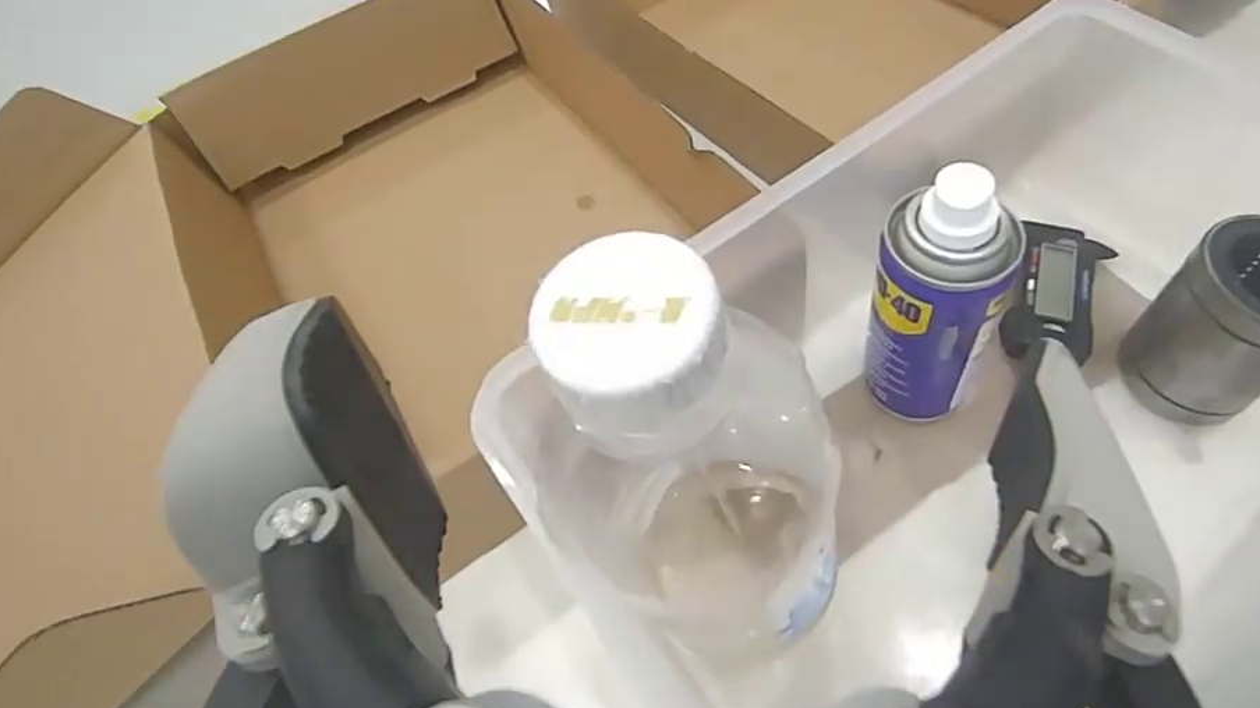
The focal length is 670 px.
Could you tell me whether the spray can would fit into a gap 90 mm wide? Reply YES or NO. YES
Depth reading at the spray can? 199 mm
